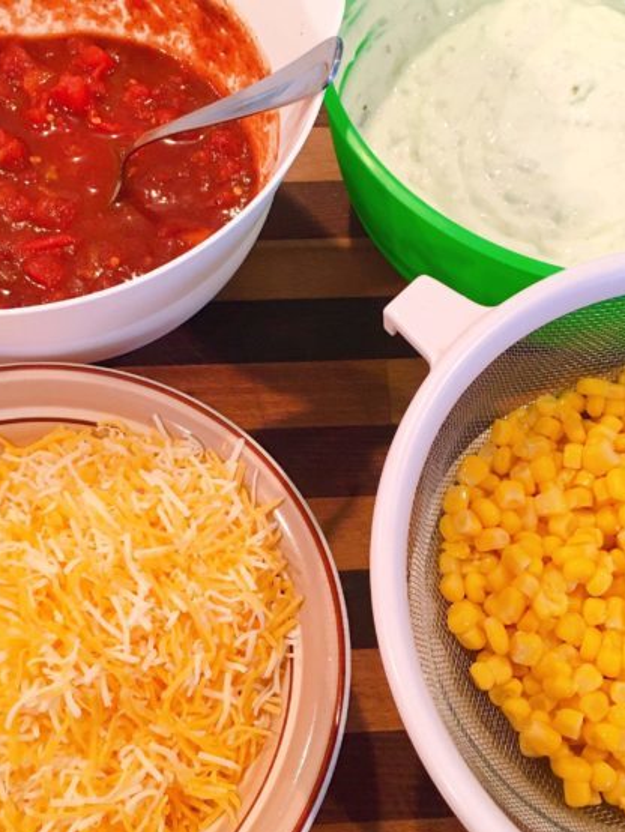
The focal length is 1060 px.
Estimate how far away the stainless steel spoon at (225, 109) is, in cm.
44.0
